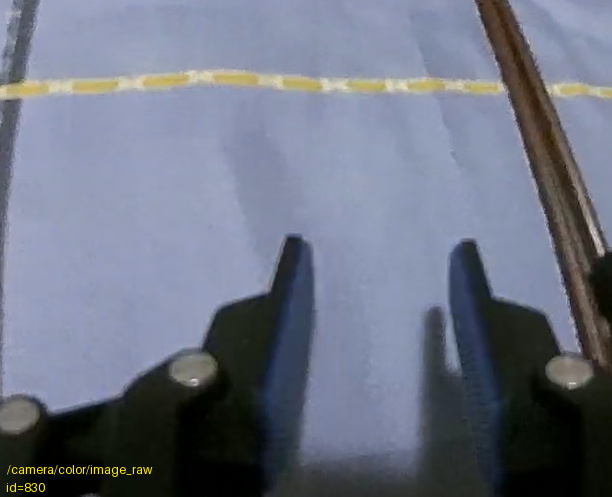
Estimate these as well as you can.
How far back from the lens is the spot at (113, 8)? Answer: Roughly 165 mm
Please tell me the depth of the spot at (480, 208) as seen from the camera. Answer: Roughly 168 mm
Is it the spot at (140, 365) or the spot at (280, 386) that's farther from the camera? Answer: The spot at (140, 365)
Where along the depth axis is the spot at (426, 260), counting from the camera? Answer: Roughly 158 mm
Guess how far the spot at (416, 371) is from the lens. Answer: Roughly 146 mm
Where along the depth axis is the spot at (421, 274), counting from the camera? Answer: Roughly 156 mm
